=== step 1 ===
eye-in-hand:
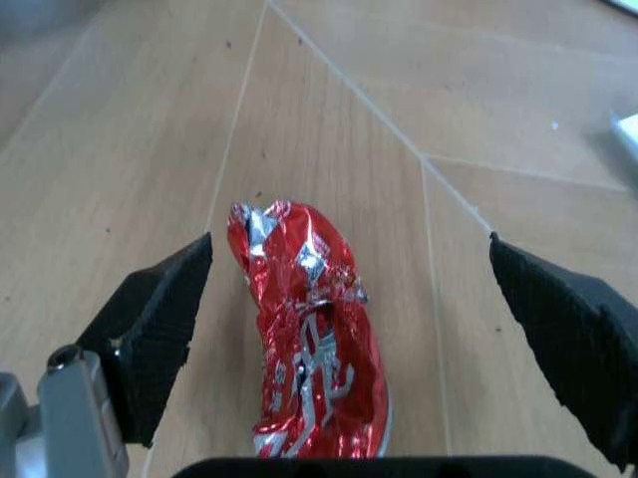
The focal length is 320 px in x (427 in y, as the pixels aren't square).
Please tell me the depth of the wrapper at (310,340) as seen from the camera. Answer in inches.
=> 5.9 inches
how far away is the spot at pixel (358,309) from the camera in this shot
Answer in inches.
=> 6.2 inches
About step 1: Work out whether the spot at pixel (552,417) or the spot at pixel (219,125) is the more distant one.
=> the spot at pixel (219,125)
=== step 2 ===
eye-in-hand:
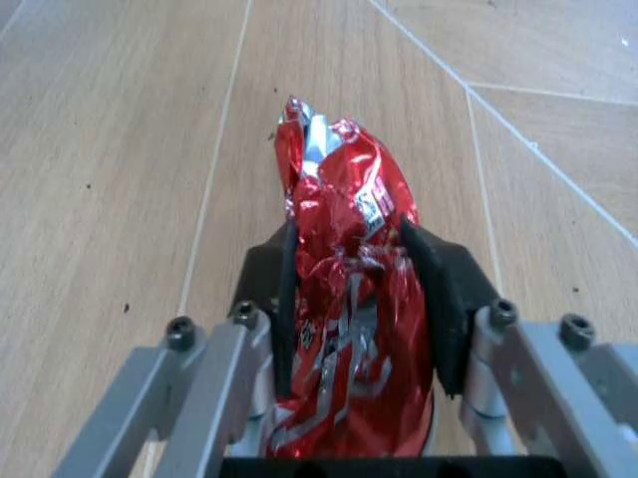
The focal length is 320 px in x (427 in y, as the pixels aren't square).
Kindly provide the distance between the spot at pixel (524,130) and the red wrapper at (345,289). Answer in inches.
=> 6.0 inches
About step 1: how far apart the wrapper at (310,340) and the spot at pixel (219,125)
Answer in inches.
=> 6.6 inches
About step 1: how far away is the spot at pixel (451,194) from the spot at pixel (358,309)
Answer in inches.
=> 5.2 inches
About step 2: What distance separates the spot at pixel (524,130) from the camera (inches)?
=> 7.6 inches
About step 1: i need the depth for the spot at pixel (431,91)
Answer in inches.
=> 11.8 inches
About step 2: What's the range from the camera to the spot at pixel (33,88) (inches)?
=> 7.4 inches
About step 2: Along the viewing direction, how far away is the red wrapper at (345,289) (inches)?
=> 4.4 inches
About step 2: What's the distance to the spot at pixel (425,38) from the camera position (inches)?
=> 8.5 inches
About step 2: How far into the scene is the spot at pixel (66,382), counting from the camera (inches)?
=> 5.3 inches
